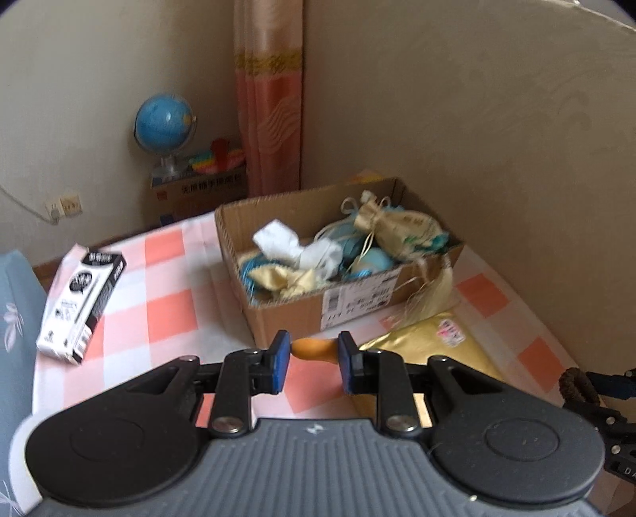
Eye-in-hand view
**I want to know how far the cream drawstring bag near (392,229) is from the blue globe near (165,123). Give it in m. Roughly is fine.**
0.82

**What is the distance between the camera and the cream drawstring bag near (392,229)? Give it in m. Roughly is fine.**
0.28

**Give the depth of the blue globe near (165,123) relative to the camera. Give it in m. Roughly is fine.**
0.75

**Which is the more distant of the pale yellow tassel near (435,294) and the point at (326,484)?**
pale yellow tassel near (435,294)

**Find the real distance, not the image one, between the pale yellow tassel near (435,294) and the point at (84,207). Give it in m. Roughly is fine.**
1.28

**From where this photo was taken, how far away is the point at (276,414)? Give it in m. Roughly is fine.**
0.21

